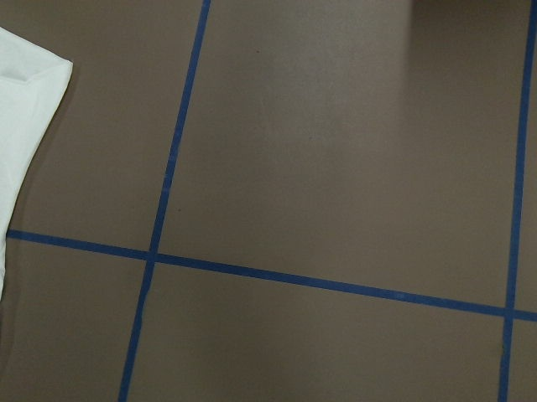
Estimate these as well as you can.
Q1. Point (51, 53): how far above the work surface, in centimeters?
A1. 0.0cm

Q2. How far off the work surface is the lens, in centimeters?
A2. 44.1cm

